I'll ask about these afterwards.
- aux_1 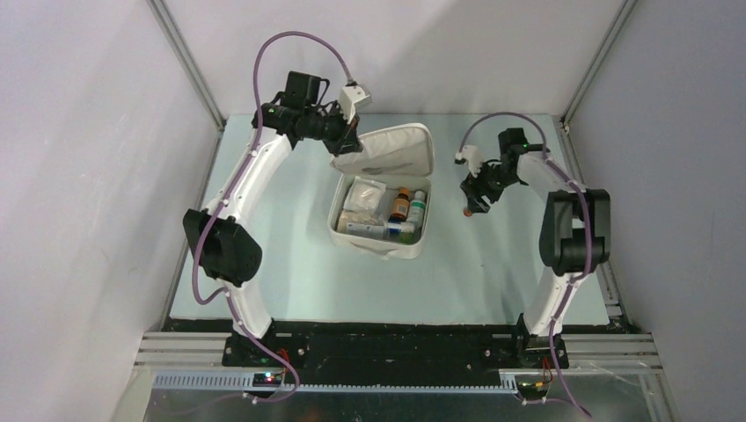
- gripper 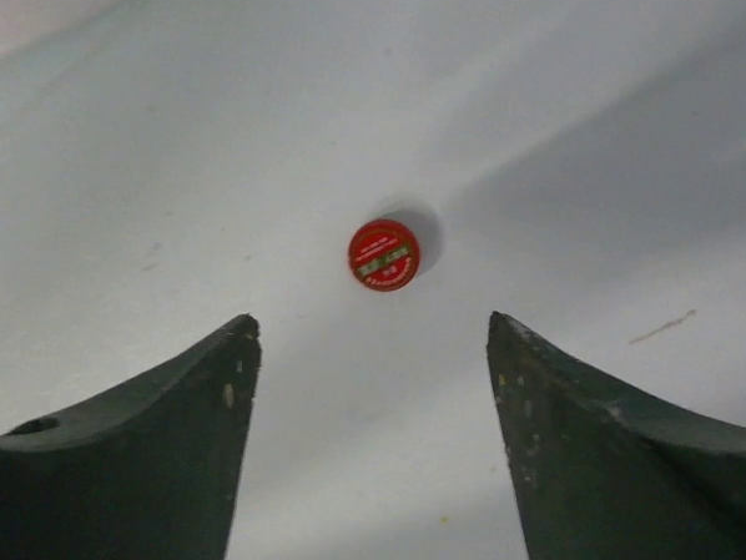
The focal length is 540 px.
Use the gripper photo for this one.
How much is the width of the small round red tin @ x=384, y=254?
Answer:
26 mm.
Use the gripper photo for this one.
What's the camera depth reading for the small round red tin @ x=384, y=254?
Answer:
190 mm.
